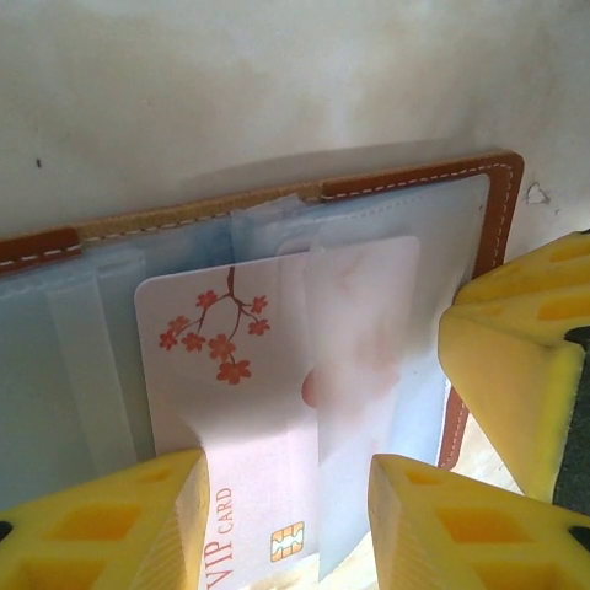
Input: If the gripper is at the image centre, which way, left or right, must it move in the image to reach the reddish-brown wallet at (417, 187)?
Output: right
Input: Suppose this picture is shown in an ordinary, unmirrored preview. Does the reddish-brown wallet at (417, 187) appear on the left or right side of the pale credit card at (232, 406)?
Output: right
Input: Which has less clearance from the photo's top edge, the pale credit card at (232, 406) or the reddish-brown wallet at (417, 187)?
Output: the reddish-brown wallet
